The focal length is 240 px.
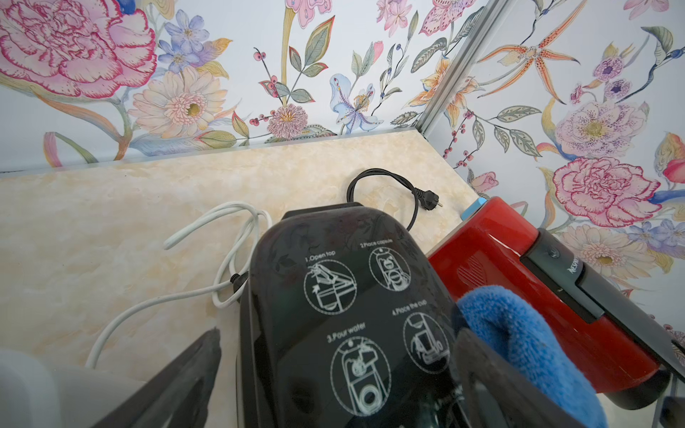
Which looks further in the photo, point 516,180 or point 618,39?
point 516,180

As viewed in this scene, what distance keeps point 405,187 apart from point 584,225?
0.400 m

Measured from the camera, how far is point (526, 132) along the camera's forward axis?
0.578m

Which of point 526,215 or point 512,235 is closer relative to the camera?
point 512,235

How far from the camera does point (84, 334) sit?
9.68 inches

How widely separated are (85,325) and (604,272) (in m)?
0.883

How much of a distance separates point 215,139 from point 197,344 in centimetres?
45.0

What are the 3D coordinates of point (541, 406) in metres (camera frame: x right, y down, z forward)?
(0.052, 0.048, 0.062)

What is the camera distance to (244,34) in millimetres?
355

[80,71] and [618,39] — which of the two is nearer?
[80,71]

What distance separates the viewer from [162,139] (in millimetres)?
406

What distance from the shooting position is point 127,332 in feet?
0.845

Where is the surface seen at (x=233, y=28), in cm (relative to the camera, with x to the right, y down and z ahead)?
(-15.2, -24.1, 34.3)

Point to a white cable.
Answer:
(245, 236)

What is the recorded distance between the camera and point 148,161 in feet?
1.298

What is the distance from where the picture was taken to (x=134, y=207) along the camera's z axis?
337mm

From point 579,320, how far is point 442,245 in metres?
0.128

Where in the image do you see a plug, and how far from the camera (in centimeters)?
(426, 199), 50.4 centimeters

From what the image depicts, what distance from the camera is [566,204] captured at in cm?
54.6
